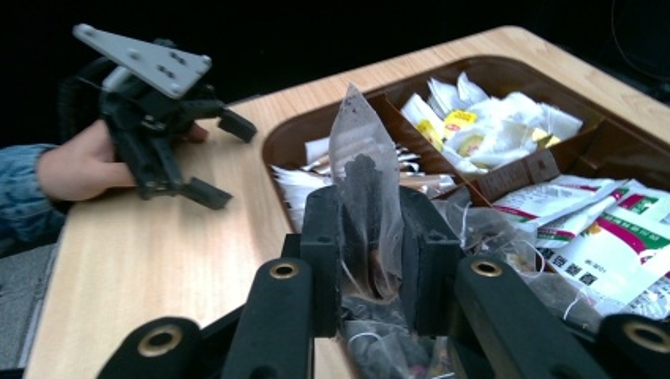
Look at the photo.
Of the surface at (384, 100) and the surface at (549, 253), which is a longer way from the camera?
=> surface at (384, 100)
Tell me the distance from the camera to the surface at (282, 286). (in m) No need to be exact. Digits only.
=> 0.06
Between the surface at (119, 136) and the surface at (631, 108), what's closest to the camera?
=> surface at (119, 136)
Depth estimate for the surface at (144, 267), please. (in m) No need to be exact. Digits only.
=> 0.29
